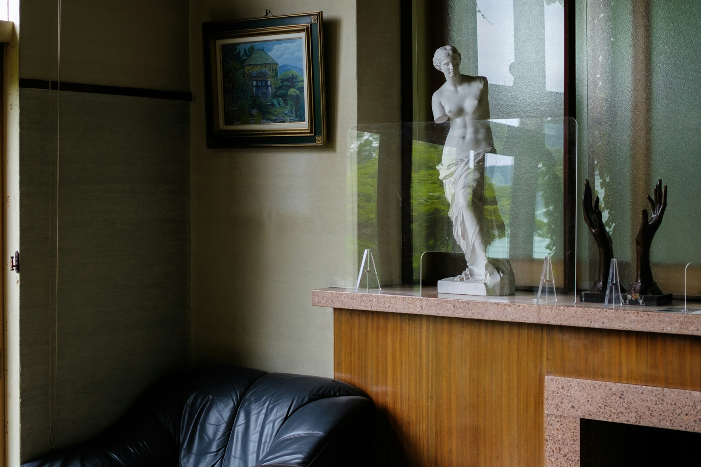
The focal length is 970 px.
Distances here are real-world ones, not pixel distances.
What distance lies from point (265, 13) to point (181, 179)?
881 mm

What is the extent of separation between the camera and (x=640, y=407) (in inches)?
129

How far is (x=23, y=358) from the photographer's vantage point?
387 cm

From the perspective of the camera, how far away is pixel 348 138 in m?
4.10

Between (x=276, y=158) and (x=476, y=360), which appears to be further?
(x=276, y=158)

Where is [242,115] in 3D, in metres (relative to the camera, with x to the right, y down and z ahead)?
(-0.49, -0.54, 4.39)

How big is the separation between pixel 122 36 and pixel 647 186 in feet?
7.57

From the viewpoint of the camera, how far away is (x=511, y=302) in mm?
3541

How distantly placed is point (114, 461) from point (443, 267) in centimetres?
152

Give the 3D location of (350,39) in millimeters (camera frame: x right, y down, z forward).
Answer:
(2, -820, 4080)

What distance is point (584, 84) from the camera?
3895 millimetres

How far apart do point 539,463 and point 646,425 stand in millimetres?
440

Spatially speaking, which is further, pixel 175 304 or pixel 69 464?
pixel 175 304

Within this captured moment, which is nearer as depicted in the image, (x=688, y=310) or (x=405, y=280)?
(x=688, y=310)

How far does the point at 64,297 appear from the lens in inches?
158

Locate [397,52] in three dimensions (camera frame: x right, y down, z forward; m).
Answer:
(0.21, -0.81, 4.32)

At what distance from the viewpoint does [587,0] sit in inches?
152

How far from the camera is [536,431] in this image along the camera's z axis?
354 cm

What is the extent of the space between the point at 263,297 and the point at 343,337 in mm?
551

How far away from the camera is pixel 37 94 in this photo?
3880 millimetres

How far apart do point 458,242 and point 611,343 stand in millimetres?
733
